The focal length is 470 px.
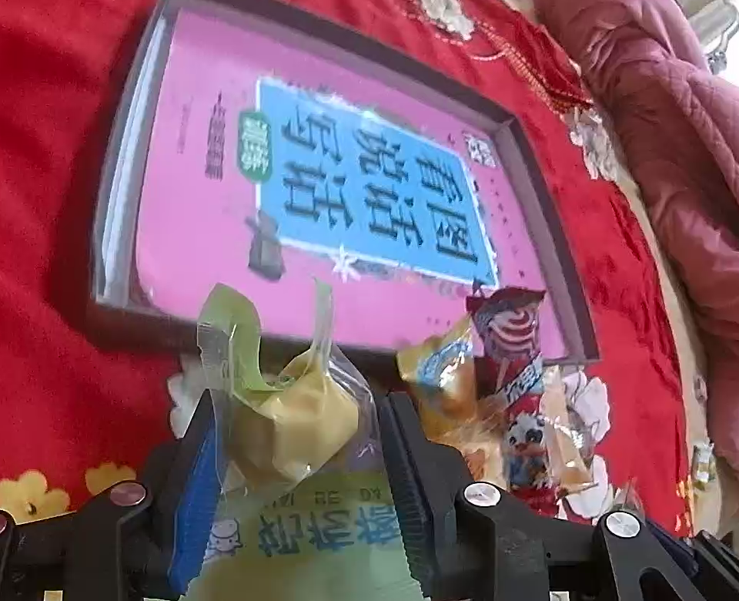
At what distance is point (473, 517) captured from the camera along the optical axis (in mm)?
75

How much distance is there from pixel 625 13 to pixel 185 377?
33.67 inches

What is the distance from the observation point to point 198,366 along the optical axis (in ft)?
0.547

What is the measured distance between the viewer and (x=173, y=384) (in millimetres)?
159

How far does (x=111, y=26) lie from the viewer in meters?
0.198

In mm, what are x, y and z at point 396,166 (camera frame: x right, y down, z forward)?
(18, -85, 295)

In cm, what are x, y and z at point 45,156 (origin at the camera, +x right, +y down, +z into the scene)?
(-13.5, -6.1, 15.9)

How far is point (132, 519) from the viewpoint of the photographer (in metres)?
0.066

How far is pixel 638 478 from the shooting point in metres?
0.338

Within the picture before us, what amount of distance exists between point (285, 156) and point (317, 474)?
0.181 m

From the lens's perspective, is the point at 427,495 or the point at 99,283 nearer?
the point at 427,495

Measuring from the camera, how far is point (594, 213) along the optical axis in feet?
1.576

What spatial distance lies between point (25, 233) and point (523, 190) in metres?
0.348

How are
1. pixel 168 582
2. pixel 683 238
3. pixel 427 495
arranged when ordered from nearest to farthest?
pixel 168 582 < pixel 427 495 < pixel 683 238

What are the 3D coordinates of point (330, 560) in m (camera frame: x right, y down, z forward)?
(-0.008, 0.064, 0.105)

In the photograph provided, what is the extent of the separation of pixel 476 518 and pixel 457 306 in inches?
8.08

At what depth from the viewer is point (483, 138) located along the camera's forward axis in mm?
386

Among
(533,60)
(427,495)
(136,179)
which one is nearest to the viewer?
(427,495)

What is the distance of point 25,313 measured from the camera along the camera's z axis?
0.420ft

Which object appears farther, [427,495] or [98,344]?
[98,344]

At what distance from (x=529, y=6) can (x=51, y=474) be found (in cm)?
100.8

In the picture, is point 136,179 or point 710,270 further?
point 710,270
